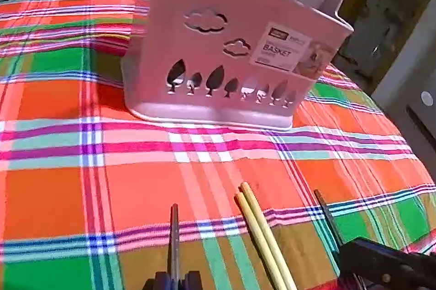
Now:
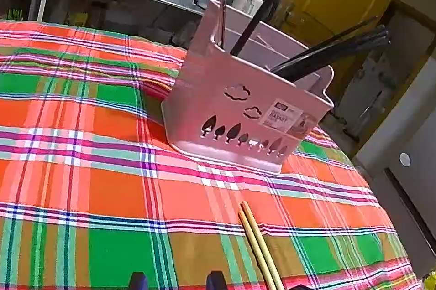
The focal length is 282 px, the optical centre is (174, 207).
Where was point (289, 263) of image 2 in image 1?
[312, 264]
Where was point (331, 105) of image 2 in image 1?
[350, 29]
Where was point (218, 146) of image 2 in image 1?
[197, 102]
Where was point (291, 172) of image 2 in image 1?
[306, 124]
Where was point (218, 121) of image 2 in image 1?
[188, 67]
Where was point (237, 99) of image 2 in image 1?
[209, 30]
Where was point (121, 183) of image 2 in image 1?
[49, 185]
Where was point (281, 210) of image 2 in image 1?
[298, 182]
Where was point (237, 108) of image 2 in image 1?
[212, 44]
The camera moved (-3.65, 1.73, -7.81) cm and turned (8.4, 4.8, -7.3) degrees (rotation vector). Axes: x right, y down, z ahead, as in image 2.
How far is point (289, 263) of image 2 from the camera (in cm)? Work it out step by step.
Same point in image 1: (312, 264)
Lens distortion: too large to triangulate
Depth ≈ 22.8 cm
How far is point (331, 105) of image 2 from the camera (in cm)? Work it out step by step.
Same point in image 1: (350, 29)
Lens distortion: too large to triangulate
Depth ≈ 24.3 cm
